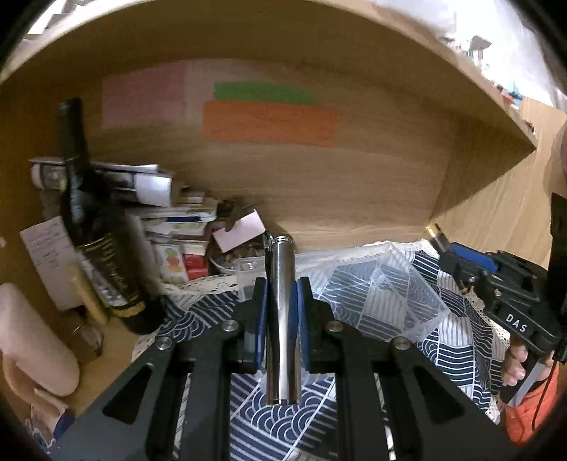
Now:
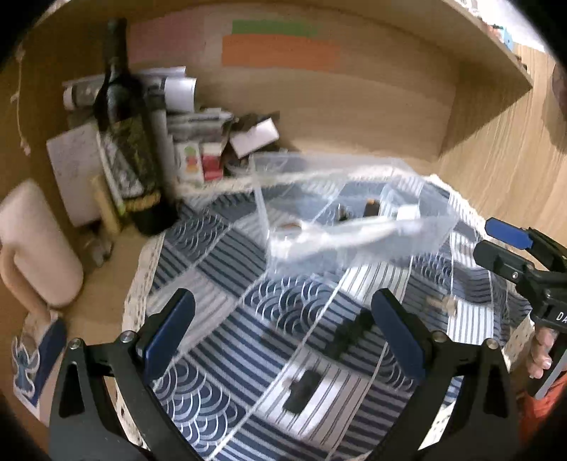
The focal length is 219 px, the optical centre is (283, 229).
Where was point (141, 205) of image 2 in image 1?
[126, 313]
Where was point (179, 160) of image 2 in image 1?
[160, 260]
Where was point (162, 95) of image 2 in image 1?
[133, 192]
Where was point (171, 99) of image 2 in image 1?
[144, 196]
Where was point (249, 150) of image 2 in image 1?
[234, 246]
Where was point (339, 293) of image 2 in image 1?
[328, 400]
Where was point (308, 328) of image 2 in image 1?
[299, 433]
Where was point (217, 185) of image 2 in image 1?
[202, 283]
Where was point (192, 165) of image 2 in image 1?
[174, 264]
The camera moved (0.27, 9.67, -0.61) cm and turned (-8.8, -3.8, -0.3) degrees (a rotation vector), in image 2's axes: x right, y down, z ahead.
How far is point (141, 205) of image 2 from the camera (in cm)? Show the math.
Match in image 1: (126, 313)
Lens distortion: too large to triangulate
Depth by eye ≈ 22.7 cm
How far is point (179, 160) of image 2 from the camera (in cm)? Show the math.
Match in image 1: (160, 260)
Lens distortion: too large to triangulate
Depth by eye ≈ 27.3 cm
